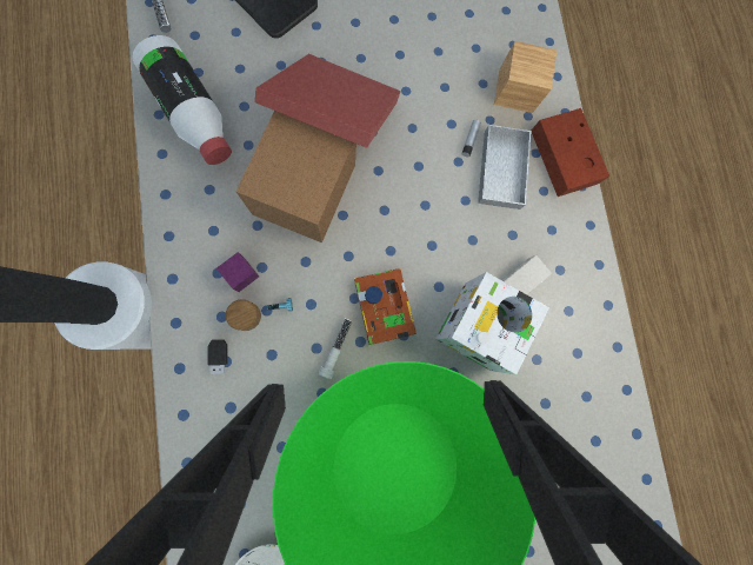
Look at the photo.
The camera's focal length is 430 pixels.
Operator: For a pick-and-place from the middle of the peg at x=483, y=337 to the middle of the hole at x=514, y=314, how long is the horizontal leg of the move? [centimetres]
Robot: 4.0
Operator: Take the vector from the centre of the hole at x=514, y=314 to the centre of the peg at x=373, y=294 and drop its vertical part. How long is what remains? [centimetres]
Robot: 13.3
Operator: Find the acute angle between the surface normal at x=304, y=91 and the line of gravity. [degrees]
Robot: 38
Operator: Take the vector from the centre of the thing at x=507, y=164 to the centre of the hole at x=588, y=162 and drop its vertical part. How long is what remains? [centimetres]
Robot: 9.2
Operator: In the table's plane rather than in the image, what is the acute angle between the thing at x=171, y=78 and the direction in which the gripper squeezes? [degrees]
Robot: 59
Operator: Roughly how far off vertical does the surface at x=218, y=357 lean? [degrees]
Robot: 89
